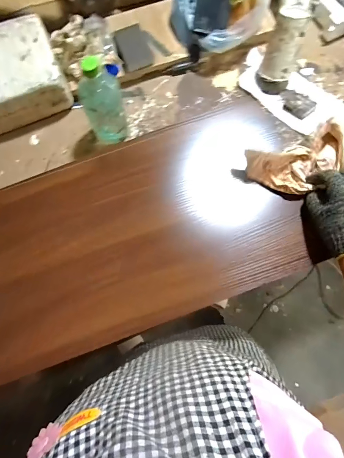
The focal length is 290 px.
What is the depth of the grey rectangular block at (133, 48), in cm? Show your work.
Edges: (126, 27), (142, 69)
Real size ~ 10.2 cm
Apparent size = sqrt((142 - 126)**2 + (69 - 27)**2) = 45 px
Depth = focal length * real size / apparent size = 290 * 10.2 / 45 = 65.7 cm
